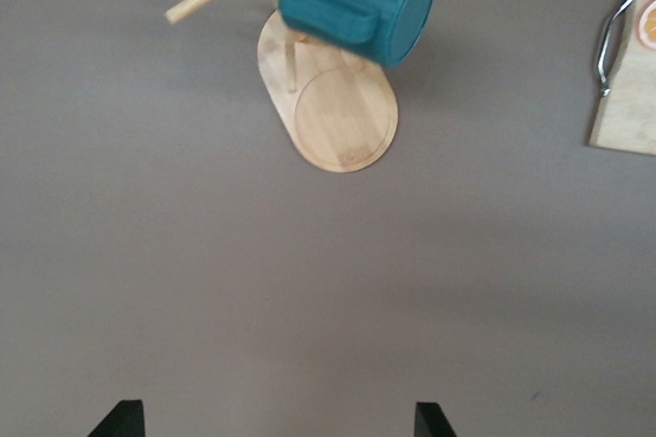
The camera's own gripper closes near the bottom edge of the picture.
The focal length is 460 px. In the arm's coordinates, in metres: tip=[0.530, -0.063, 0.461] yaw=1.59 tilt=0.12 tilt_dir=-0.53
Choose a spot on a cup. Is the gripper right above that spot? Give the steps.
Cup: at (357, 10)
Going straight down, the gripper lands at: (321, 238)
Error right in the picture ~ 0.038 m
Error up in the picture ~ 0.202 m
Picture right, in the arm's axes = (cos(yaw), sin(yaw)) = (cos(1.59), sin(1.59)) = (-0.019, 1.000)
Picture up, in the arm's axes = (-sin(yaw), cos(yaw)) = (-1.000, -0.019)
Move = error right * picture right + error up * picture up = 0.038 * (-0.019, 1.000) + 0.202 * (-1.000, -0.019) = (-0.203, 0.034) m
Goal = tip + move = (0.530, -0.063) + (-0.203, 0.034) = (0.327, -0.029) m
Distance to move = sqrt((-0.203)**2 + 0.034**2) = 0.206 m
Lined up (within 0.02 m)? 0.206 >= 0.02, so no
